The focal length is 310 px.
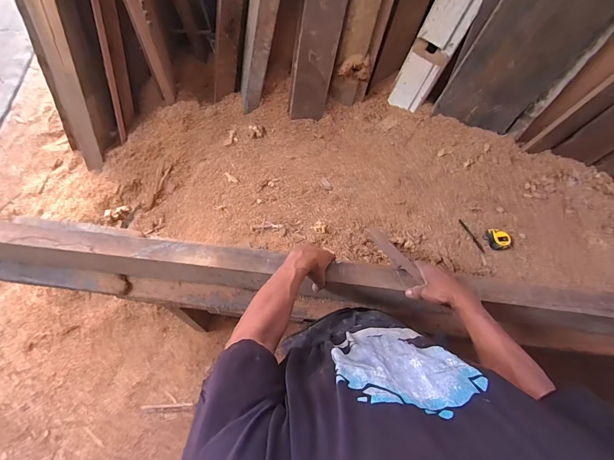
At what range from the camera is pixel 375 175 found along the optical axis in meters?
1.154

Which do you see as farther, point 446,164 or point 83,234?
point 446,164

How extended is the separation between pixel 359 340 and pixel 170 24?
1.246 m

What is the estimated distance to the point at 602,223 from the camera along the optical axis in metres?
1.093

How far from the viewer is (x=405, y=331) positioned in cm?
48.9

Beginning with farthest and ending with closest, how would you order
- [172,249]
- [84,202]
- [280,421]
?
[84,202] → [172,249] → [280,421]

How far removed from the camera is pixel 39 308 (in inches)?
55.79

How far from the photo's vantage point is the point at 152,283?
33.53 inches

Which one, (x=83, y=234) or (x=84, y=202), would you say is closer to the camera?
(x=83, y=234)

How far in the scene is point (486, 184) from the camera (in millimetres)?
1126

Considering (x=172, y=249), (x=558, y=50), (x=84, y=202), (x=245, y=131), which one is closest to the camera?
(x=172, y=249)

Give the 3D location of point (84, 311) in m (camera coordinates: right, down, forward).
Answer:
(-1.009, 0.370, 1.402)

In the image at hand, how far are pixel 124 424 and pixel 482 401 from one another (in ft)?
5.099

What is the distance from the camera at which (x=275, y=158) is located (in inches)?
49.27

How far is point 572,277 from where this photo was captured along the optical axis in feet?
3.324

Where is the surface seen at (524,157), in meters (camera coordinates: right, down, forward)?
(0.821, -0.273, 1.168)

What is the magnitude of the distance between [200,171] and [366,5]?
86.7 centimetres

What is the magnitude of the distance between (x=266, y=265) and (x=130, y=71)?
106.6 centimetres

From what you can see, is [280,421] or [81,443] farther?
[81,443]

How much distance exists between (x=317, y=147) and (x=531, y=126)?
772 mm

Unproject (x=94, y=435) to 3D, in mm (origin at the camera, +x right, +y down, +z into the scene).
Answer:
(-889, 862, 1295)

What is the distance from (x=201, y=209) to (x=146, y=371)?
2.581 ft

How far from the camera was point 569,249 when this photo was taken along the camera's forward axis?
105.3cm
